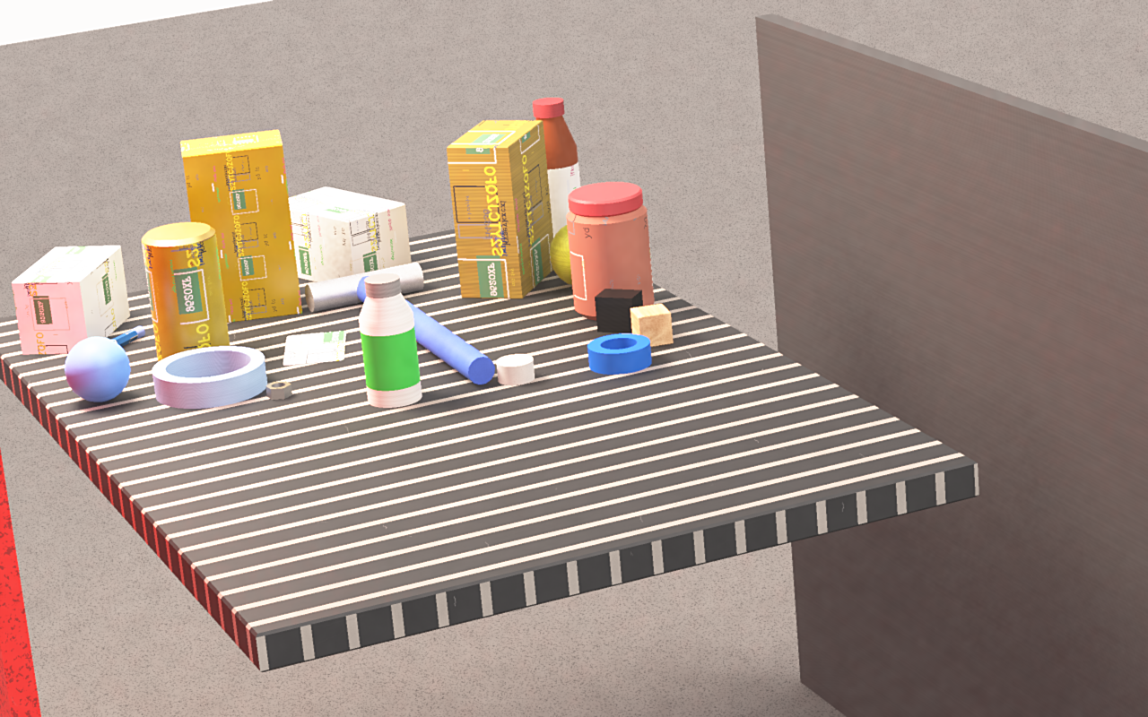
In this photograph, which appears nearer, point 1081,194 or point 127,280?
point 1081,194

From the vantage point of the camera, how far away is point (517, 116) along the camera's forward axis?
6.146 meters

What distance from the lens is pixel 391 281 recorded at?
2.580 meters

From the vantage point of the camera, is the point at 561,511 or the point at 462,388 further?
the point at 462,388

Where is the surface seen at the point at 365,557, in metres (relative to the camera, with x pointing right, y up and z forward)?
(-0.155, -0.148, 2.279)

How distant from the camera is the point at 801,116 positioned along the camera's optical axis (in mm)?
3159

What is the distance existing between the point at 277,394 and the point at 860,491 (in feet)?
1.890

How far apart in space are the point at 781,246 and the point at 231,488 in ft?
3.220

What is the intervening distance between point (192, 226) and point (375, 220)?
24.3cm

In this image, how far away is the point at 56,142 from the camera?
6.273 m

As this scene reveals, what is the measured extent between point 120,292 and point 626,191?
502 mm

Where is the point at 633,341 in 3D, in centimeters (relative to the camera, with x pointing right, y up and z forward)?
(5.2, 1.5, 266.5)

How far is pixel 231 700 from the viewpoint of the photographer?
3.536 meters

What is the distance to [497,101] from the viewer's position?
6280 millimetres

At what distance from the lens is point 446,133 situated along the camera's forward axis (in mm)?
6054

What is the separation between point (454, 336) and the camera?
2694 millimetres

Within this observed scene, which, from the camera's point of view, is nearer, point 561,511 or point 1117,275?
point 561,511

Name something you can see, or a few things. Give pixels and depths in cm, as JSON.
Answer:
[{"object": "block", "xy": [653, 323], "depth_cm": 269.4}]
